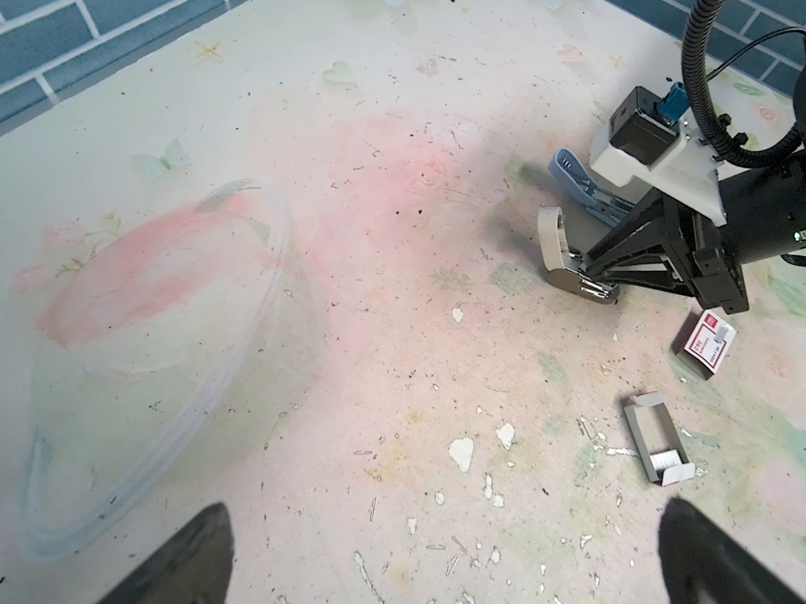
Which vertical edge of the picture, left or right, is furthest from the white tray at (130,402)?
right
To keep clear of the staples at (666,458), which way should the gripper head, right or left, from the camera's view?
left
